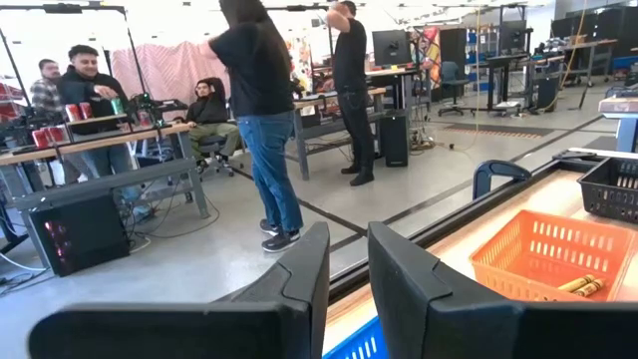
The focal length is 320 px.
<question>Estimate how far from the lens pixel (x=53, y=145) is. I need it in metres. A rough figure will do. Digits only.</question>
<answer>2.2</answer>
<question>Find out if pixel (x=231, y=230) is farther than 1.9 m from the camera
Return a boolean.</question>
<answer>True</answer>
<question>what is distance of pixel (x=299, y=184) to the camera
I need it in metres. A rough figure will do. Digits only.</question>
<answer>3.3</answer>
<question>Would pixel (x=437, y=263) be farther from the viewpoint than pixel (x=339, y=256)? Return a boolean.</question>
<answer>False</answer>
